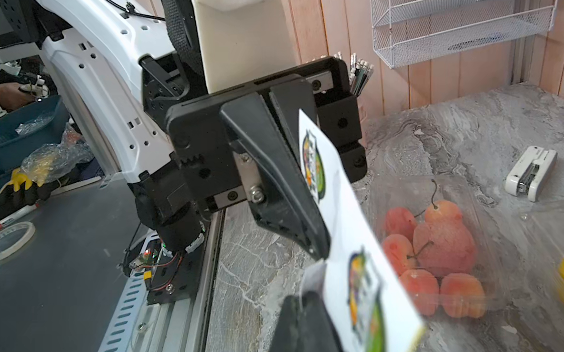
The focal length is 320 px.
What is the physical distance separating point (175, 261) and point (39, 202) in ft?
1.62

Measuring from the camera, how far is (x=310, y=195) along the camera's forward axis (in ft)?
0.40

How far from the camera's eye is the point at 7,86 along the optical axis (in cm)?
92.4

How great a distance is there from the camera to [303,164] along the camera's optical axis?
12.7 centimetres

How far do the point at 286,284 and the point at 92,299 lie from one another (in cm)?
29.7

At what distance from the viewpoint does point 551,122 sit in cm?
56.3

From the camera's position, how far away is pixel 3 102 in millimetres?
931

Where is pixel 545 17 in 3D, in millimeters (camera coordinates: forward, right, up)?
(555, 514, 286)

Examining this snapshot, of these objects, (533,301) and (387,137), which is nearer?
(533,301)

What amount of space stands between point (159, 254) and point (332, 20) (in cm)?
57.2

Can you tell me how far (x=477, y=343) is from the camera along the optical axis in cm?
33.7

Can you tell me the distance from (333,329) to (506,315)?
1.201 ft

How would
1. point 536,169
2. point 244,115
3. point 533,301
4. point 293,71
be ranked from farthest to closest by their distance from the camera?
1. point 536,169
2. point 533,301
3. point 293,71
4. point 244,115

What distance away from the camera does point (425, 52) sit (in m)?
0.59

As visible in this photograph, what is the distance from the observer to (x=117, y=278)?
0.55m

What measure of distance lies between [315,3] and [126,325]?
65.4cm

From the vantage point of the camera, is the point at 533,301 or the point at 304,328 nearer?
the point at 304,328

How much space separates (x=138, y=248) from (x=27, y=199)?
335 mm

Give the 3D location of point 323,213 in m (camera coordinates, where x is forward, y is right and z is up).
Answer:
(0.110, 0.014, -0.011)

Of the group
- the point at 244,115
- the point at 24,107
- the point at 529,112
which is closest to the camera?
the point at 244,115

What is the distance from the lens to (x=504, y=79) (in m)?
0.74

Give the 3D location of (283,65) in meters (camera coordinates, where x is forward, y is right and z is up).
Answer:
(0.175, 0.001, 0.059)

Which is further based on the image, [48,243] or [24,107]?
[24,107]
